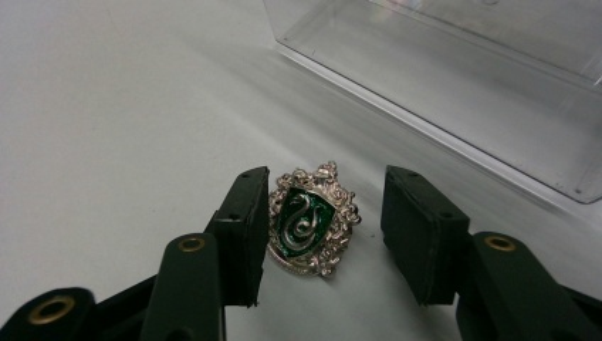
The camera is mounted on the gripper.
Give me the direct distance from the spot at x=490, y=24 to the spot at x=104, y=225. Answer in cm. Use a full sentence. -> Measured in 3D, the distance from the spot at x=490, y=24 to the spot at x=104, y=225 is 19.6 cm.
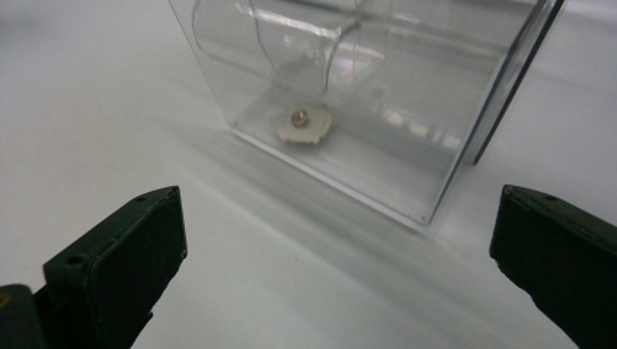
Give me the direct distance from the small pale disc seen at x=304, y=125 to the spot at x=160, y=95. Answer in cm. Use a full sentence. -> Measured in 3D, the distance from the small pale disc seen at x=304, y=125 to the spot at x=160, y=95 is 12.5 cm.
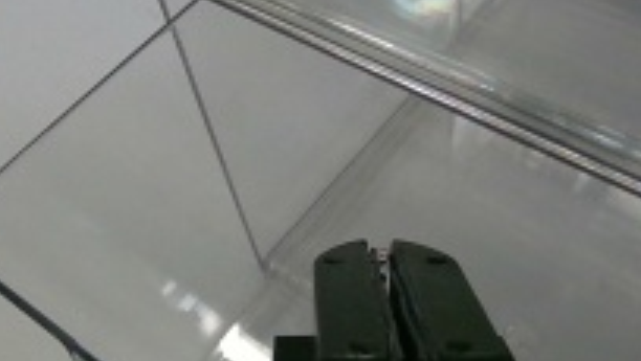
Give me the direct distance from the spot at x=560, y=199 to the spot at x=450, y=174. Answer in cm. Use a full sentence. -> Measured in 3D, the distance from the spot at x=560, y=199 to the spot at x=450, y=174 is 3.6 cm.
